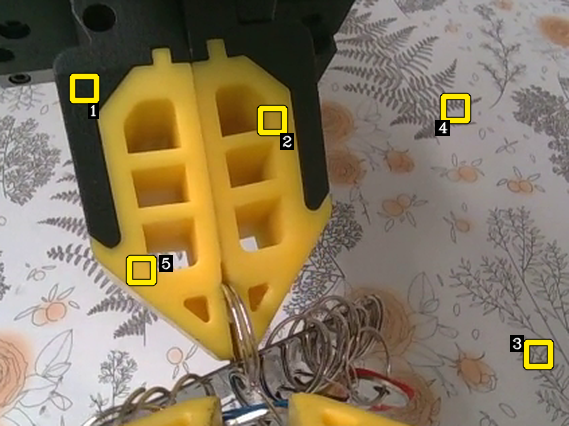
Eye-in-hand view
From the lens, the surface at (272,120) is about 11 cm away.
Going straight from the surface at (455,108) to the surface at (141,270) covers 33 cm.
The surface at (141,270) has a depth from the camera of 10 cm.
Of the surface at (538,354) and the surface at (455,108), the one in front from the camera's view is the surface at (538,354).
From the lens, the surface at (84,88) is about 10 cm away.
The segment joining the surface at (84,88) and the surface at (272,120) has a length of 4 cm.
